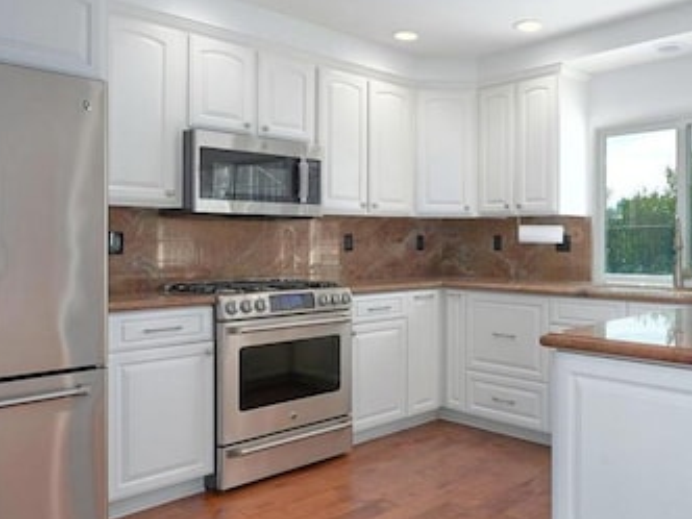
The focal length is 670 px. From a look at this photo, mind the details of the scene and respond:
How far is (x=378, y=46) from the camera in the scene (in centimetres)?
428

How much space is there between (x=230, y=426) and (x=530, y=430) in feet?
5.66

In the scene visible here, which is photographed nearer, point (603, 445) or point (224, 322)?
point (603, 445)

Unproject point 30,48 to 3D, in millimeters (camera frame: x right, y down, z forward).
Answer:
(-1125, -772, 2652)

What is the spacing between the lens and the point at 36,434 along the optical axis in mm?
2660

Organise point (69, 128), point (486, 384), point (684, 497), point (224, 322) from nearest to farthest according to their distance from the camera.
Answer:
point (684, 497) < point (69, 128) < point (224, 322) < point (486, 384)

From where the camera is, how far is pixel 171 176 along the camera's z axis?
11.3 ft

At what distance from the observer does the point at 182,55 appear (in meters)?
3.47

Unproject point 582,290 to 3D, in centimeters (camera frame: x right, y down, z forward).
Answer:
(132, 18, 358)

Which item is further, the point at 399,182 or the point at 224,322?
the point at 399,182

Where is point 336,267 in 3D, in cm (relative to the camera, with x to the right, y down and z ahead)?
(-4, 5, 447)

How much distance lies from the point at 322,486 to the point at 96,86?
2.03m

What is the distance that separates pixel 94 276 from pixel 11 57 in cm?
84

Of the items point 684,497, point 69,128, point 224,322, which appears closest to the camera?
point 684,497

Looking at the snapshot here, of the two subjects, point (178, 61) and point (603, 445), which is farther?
point (178, 61)

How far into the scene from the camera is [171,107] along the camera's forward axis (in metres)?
3.45

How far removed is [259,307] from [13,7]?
156 cm

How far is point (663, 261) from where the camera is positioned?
3873 millimetres

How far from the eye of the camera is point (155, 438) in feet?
10.2

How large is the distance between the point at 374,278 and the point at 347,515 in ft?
6.58

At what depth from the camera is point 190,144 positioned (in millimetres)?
3447

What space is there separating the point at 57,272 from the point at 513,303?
7.84ft

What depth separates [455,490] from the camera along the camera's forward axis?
124 inches
